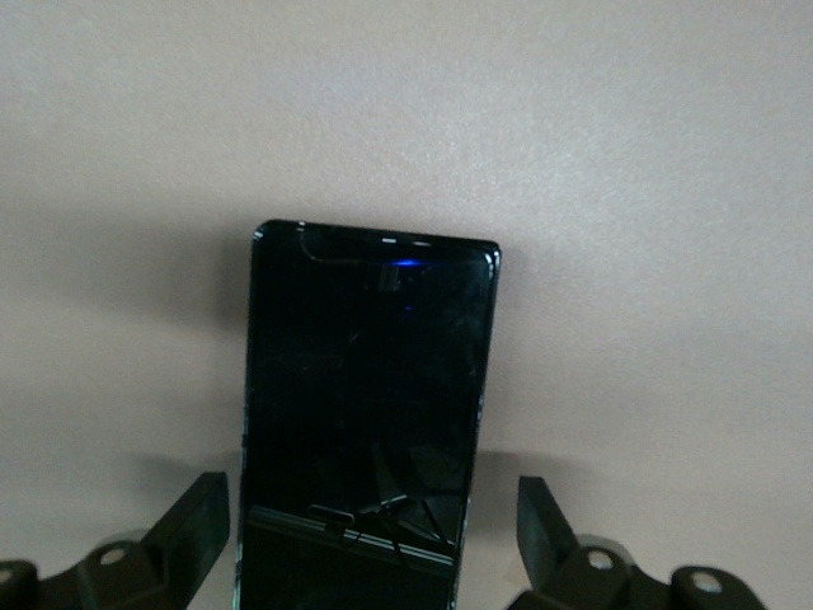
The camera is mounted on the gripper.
### Looking through the gripper camera, what's the vertical distance between the gripper's aim line and the small black phone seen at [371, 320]?
5.9 centimetres up

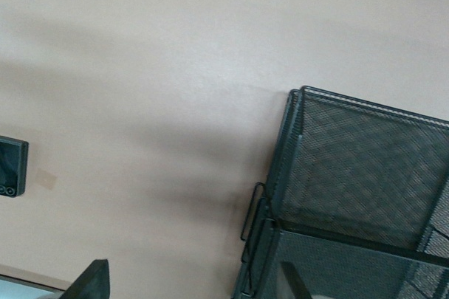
### Looking through the gripper camera, what's the vertical distance between the gripper's aim line and the small black phone?
4.3 centimetres up

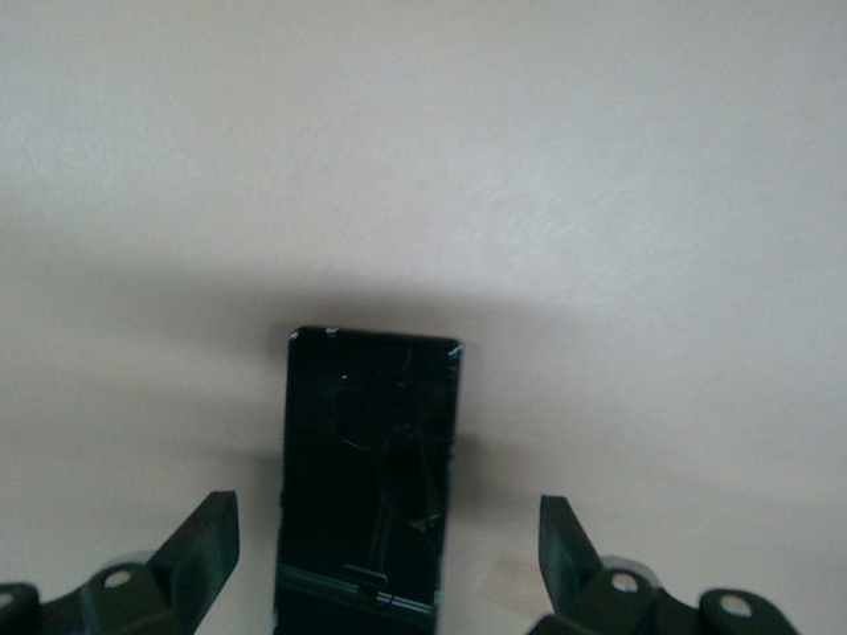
### Looking through the gripper camera, what's the vertical distance between the gripper's aim line and the small black phone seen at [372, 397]?
2.6 centimetres up

